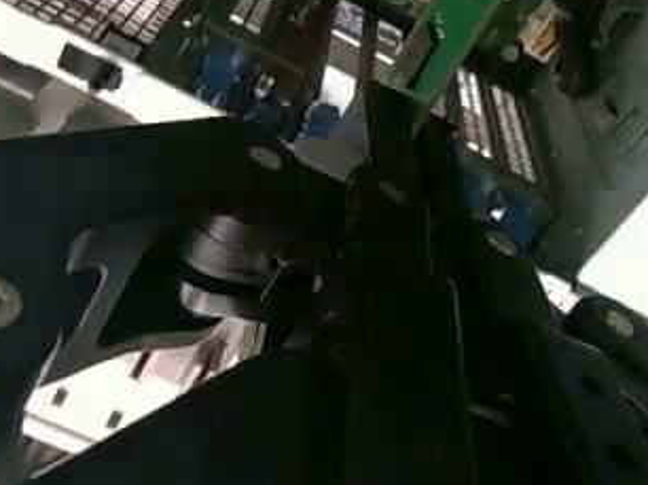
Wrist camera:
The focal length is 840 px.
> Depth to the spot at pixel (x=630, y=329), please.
Depth: 122mm.
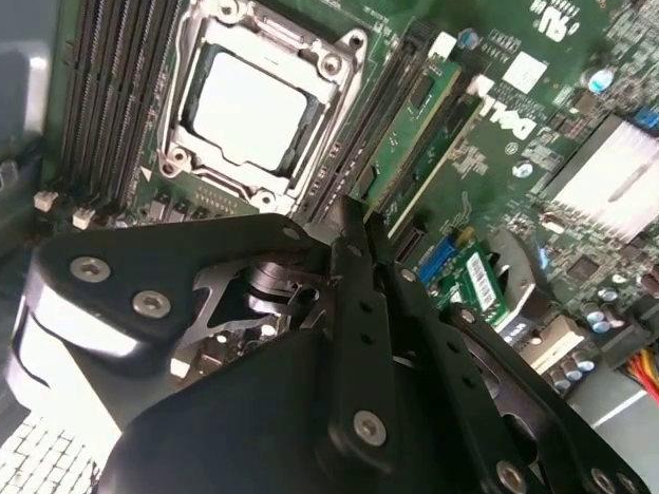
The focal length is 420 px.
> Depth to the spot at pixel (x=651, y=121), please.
Depth: 172mm.
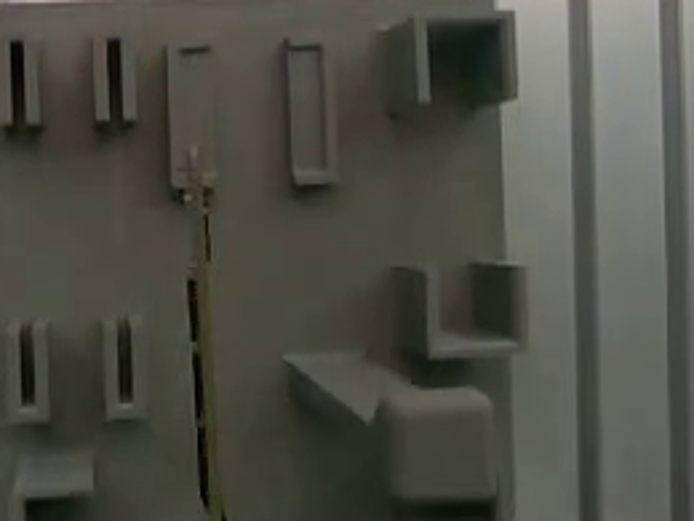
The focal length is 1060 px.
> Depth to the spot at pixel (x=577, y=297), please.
Depth: 462mm.
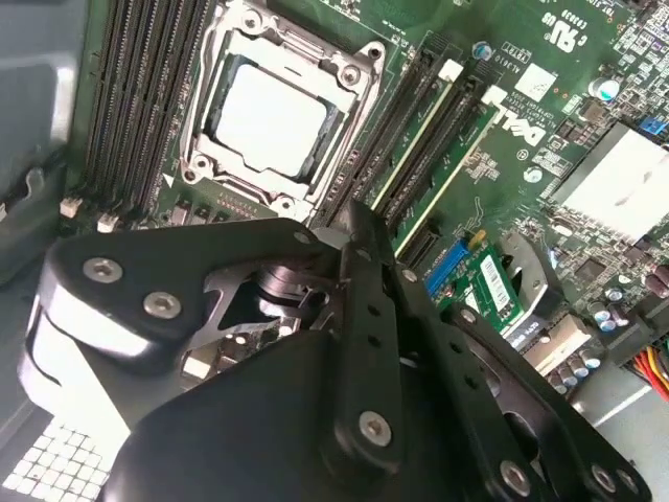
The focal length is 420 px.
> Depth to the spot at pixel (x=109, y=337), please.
Depth: 68mm.
